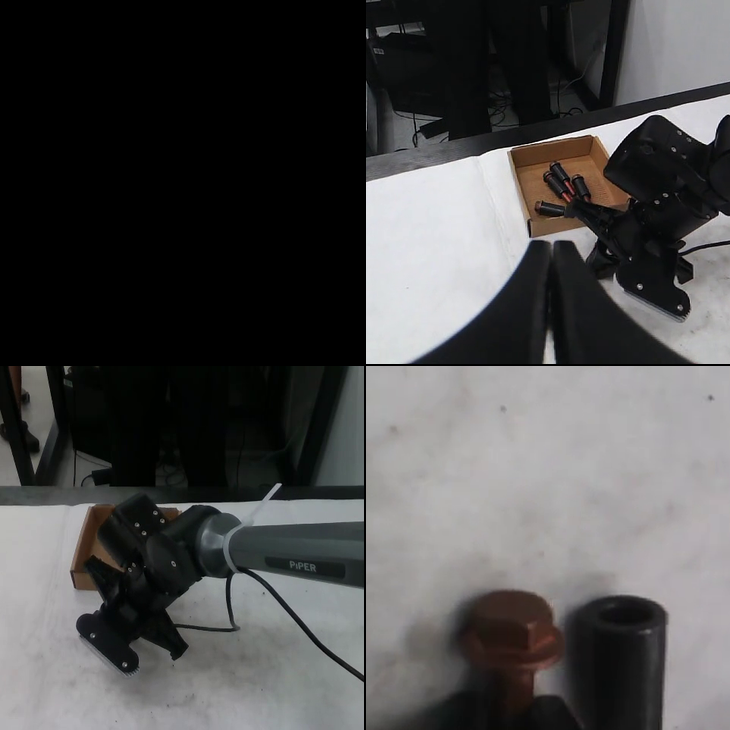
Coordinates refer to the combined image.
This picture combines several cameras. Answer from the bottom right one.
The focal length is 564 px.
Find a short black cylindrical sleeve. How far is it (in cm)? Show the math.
Pixel: (624, 674)
Endpoints: (584, 678), (663, 678)
Size in pixels = 663 − 584 = 79 px
True size ≈ 1.6 cm
Depth = focal length × true size ÷ size in pixels = 564 × 1.6 ÷ 79 = 11.4 cm
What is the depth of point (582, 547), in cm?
11.2
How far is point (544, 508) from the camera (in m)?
0.106
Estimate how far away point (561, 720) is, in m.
0.103
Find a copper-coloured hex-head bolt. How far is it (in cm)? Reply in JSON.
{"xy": [507, 633], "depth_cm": 10.0}
